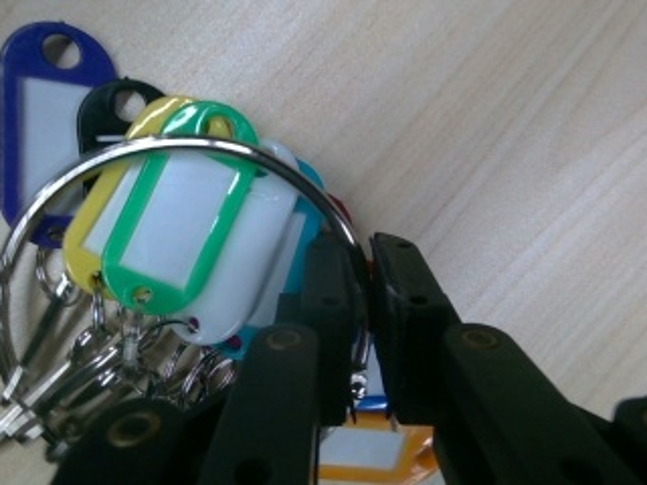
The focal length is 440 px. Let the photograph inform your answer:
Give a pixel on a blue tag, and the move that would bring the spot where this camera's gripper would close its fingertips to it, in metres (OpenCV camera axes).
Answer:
(39,95), offset (-0.066, -0.038, -0.025)

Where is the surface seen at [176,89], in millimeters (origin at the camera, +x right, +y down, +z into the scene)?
(-33, -35, 99)

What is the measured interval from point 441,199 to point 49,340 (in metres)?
0.101

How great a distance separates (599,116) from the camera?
115 millimetres

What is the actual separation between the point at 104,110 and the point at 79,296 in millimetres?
43

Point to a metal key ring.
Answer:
[185,144]

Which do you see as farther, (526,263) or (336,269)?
(526,263)

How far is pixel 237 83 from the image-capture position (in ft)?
0.330

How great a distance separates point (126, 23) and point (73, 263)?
54 mm

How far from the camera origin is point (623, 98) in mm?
115

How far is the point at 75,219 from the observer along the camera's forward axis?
9.1 cm

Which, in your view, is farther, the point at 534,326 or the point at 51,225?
the point at 534,326

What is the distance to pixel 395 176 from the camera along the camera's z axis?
0.110 m

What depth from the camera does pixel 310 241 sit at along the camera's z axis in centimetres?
8.8

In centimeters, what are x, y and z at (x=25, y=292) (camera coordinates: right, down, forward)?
(-7.1, 1.2, 10.2)

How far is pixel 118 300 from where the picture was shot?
0.092 metres

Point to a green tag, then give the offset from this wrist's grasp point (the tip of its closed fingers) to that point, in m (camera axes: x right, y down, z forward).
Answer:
(174,215), offset (-0.039, -0.013, -0.023)

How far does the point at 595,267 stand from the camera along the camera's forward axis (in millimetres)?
123

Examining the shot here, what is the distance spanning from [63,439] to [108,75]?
0.255ft

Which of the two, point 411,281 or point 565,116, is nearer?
point 411,281
